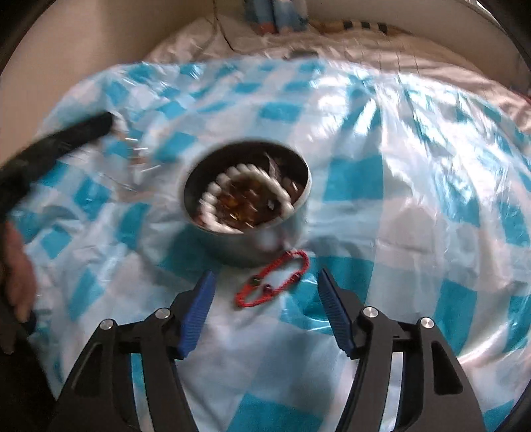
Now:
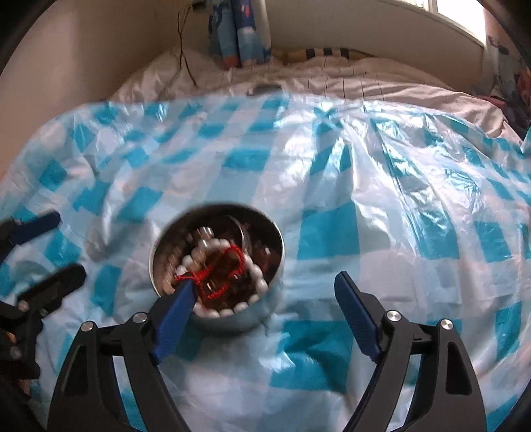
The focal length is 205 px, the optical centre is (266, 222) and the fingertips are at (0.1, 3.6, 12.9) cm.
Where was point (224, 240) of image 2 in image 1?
[255, 168]
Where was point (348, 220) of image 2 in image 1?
[374, 169]
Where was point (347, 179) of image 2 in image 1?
[377, 136]
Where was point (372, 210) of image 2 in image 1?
[398, 164]
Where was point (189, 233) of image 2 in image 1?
[221, 167]
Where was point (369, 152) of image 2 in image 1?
[400, 117]
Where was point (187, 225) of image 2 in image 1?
[220, 158]
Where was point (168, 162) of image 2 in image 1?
[204, 112]
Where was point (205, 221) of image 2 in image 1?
[238, 157]
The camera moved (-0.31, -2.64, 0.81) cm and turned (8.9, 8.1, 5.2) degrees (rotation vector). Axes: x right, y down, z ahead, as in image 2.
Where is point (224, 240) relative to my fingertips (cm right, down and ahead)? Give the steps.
Same point in image 1: (255, 168)
Lens distortion: small
Without the rotation = (255, 168) rotated by (-8.9, -8.1, -5.2) degrees = (223, 203)
Disparity in y = 203 - 240 = -37 px
Pixels from centre = 203 - 222 = -19 px
Depth = (focal length * move down - pixels from centre * move ahead) / disparity = (205 * (-2.64) - (-19) * 0.81) / (-37) = (-541.2 - (-15.39)) / (-37) = -525.81 / (-37) = 14.2 cm
Right of the camera = (x - centre x) * depth / focal length = (224 - 266) * 14.2 / 205 = -2.9 cm
Down from the camera = (y - centre y) * depth / focal length = (240 - 222) * 14.2 / 205 = 1.2 cm
From the fingertips = (right, down, depth) - fingertips = (-2.9, 1.2, 14.2) - (0.1, 3.6, 12.9) = (-3.0, -2.4, 1.3) cm
Between the fingers? no
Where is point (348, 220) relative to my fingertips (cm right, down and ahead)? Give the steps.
Same point in image 1: (374, 169)
Lens distortion: too large to triangulate
Depth by eye: about 17.3 cm
Right of the camera: about 7.3 cm
Down from the camera: about -0.2 cm
From the fingertips = (right, down, depth) - fingertips = (7.3, -0.2, 17.3) - (0.1, 3.6, 12.9) = (7.2, -3.8, 4.4) cm
Between the fingers? no
